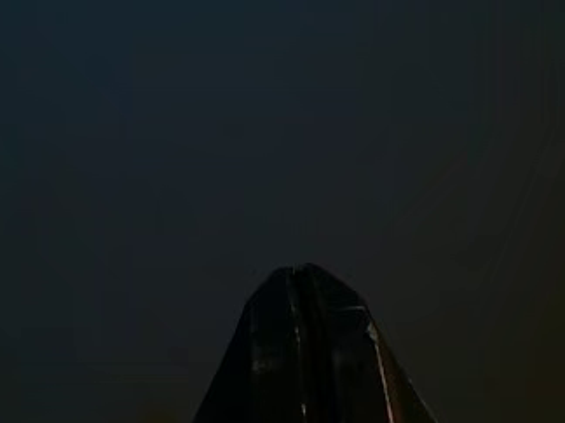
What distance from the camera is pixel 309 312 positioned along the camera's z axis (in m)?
0.093

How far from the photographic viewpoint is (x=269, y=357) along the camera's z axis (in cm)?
8.4

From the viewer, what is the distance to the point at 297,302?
3.77 inches

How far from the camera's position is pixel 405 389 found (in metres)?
0.082
